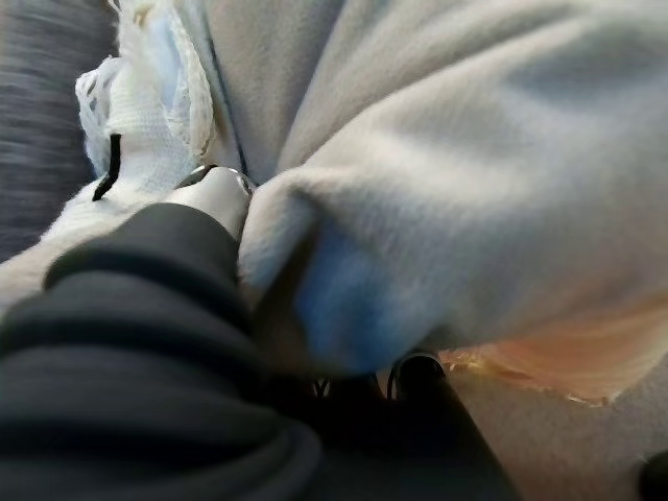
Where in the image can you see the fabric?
[471,176]

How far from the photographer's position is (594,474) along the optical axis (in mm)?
279

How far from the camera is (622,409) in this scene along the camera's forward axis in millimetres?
284

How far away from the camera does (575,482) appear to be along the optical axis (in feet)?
0.920

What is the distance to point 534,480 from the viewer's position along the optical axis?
0.947ft

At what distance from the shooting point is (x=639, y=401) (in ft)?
0.926
